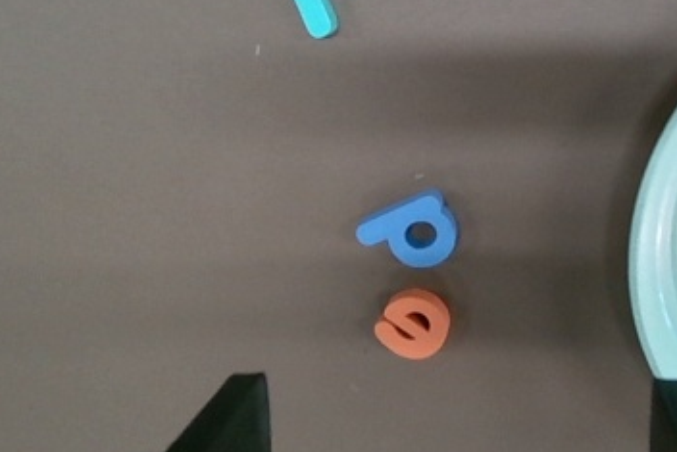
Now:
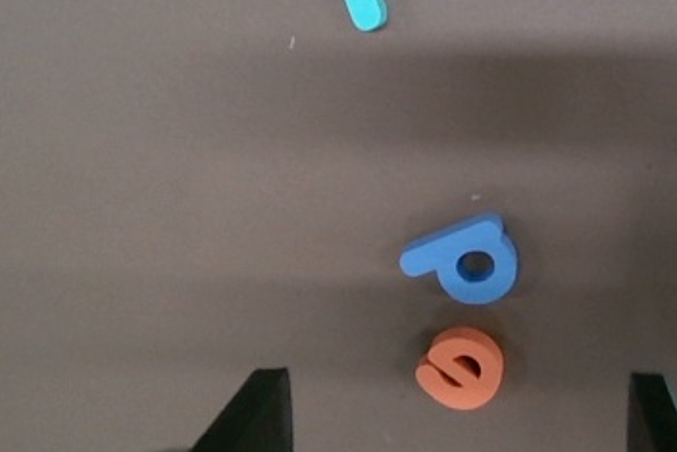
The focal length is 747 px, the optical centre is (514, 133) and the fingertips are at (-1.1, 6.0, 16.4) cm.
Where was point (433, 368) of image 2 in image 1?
[389, 324]
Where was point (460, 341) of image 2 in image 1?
[411, 300]
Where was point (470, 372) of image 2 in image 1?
[420, 326]
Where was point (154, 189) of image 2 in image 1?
[143, 181]
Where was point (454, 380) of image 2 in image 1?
[408, 334]
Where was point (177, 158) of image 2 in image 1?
[163, 153]
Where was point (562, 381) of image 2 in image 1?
[500, 331]
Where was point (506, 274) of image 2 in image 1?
[447, 240]
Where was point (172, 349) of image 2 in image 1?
[162, 322]
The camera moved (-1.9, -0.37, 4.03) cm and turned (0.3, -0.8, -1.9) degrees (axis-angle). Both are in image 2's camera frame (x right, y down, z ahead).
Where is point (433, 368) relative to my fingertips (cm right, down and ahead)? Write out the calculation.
In image 1: (389, 324)
Lens distortion: small
Without the rotation = (389, 324) rotated by (-0.3, 0.8, 1.9) degrees = (393, 324)
Disparity in y = 324 - 368 = -44 px
Pixels from centre = 324 - 133 = 191 px
Depth = (focal length * move down - pixels from centre * move ahead) / disparity = (747 * (-0.37) - 191 * 4.03) / (-44) = (-276.39 - 769.73) / (-44) = -1046.12 / (-44) = 23.8 cm
Right of the camera = (x - centre x) * depth / focal length = (433 - 514) * 23.8 / 747 = -2.6 cm
Down from the camera = (y - centre y) * depth / focal length = (368 - 133) * 23.8 / 747 = 7.5 cm
From the fingertips = (right, down, depth) - fingertips = (-2.6, 7.5, 23.8) - (-1.1, 6.0, 16.4) = (-1.5, 1.5, 7.4) cm
Would closing now pinch that exact spot? no
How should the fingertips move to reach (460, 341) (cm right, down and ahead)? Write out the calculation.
In image 1: (411, 300)
Lens distortion: small
Without the rotation = (411, 300) rotated by (-0.3, 0.8, 1.9) degrees = (416, 300)
Disparity in x = 416 - 460 = -44 px
Pixels from centre = 416 - 514 = -98 px
Depth = (focal length * move right - pixels from centre * move ahead) / disparity = (747 * (-1.9) - (-98) * 4.03) / (-44) = (-1419.3 - (-394.94)) / (-44) = -1024.36 / (-44) = 23.3 cm
Right of the camera = (x - centre x) * depth / focal length = (460 - 514) * 23.3 / 747 = -1.7 cm
Down from the camera = (y - centre y) * depth / focal length = (341 - 133) * 23.3 / 747 = 6.5 cm
From the fingertips = (right, down, depth) - fingertips = (-1.7, 6.5, 23.3) - (-1.1, 6.0, 16.4) = (-0.6, 0.5, 6.9) cm
Would closing now pinch that exact spot? no
